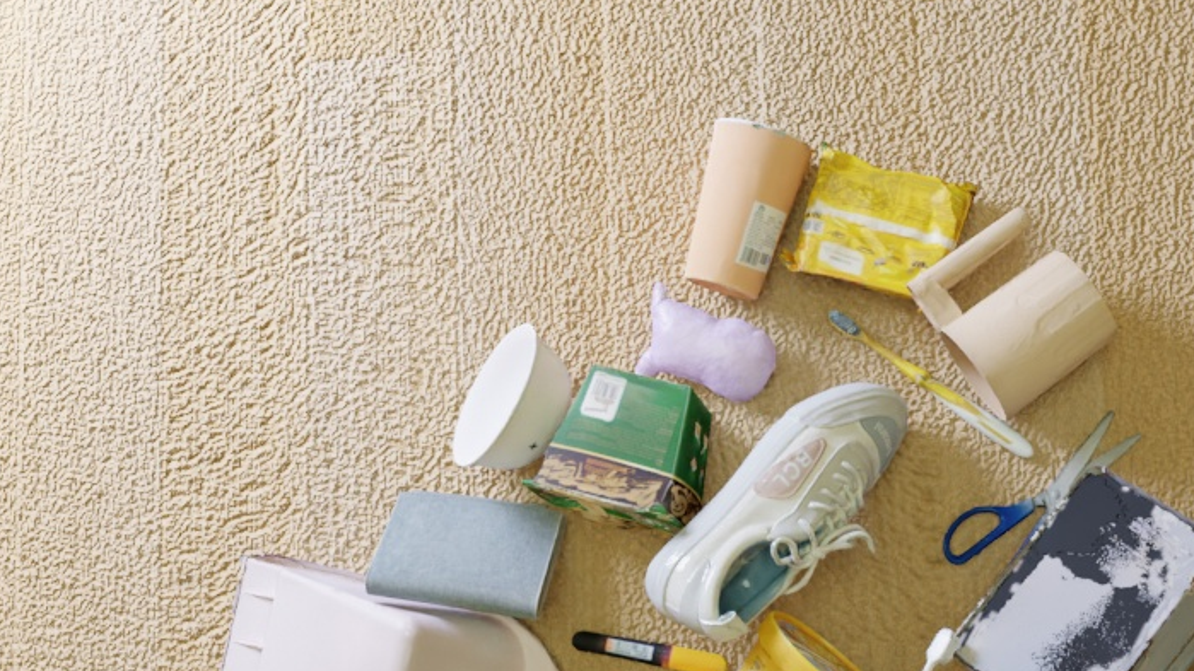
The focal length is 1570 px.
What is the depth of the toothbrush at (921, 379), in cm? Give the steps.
Edges: (827, 315), (1033, 455)
Actual span across the view ≈ 18.8 cm
Span in the image = √((1033 - 827)² + (455 - 315)²) = 249 px
Distance from the camera = focal length × actual span / span in the image = 1570 × 18.8 / 249 = 118.5 cm
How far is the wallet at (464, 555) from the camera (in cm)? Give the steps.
Edges: (380, 539), (552, 566)
Actual span across the view ≈ 13.2 cm
Span in the image = √((552 - 380)² + (566 - 539)²) = 174 px
Distance from the camera = focal length × actual span / span in the image = 1570 × 13.2 / 174 = 119.1 cm
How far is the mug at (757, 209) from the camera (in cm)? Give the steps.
Edges: (767, 126), (710, 288)
Actual span across the view ≈ 13.0 cm
Span in the image = √((767 - 710)² + (288 - 126)²) = 172 px
Distance from the camera = focal length × actual span / span in the image = 1570 × 13.0 / 172 = 118.7 cm
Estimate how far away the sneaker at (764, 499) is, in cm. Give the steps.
Edges: (901, 397), (693, 630)
Actual span across the view ≈ 22.2 cm
Span in the image = √((901 - 693)² + (630 - 397)²) = 312 px
Distance from the camera = focal length × actual span / span in the image = 1570 × 22.2 / 312 = 111.7 cm
